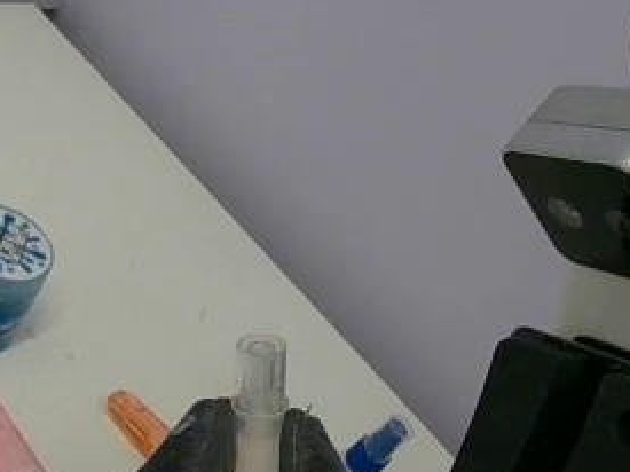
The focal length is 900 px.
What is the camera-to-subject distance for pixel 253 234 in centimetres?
85.0

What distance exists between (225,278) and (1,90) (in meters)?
0.239

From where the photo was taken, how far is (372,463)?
519mm

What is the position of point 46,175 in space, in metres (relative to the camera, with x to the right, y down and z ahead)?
(-0.208, -0.046, 0.699)

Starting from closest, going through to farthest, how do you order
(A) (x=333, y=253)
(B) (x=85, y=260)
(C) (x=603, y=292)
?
(C) (x=603, y=292) < (B) (x=85, y=260) < (A) (x=333, y=253)

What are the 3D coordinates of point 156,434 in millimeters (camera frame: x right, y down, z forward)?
(-101, 126, 560)

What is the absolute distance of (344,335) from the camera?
0.824 m

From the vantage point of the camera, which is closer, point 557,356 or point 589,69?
point 557,356

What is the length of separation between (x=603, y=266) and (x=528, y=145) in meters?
0.035

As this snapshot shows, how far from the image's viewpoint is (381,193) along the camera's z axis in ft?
2.558

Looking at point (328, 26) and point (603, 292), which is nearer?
point (603, 292)

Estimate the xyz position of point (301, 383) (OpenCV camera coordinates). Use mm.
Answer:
(-11, 116, 695)

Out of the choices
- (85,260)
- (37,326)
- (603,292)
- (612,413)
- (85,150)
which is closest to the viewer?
(612,413)

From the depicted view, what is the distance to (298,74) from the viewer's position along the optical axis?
0.796 meters

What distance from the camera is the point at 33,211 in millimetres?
659

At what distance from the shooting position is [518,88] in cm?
70.7

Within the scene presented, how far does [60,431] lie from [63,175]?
249 millimetres

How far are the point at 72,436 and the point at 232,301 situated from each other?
215mm

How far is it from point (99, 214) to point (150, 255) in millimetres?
51

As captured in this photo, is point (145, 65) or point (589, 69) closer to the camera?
point (589, 69)

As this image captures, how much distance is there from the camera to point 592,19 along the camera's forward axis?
2.209ft

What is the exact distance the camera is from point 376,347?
0.810m

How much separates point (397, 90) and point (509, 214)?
0.137 m
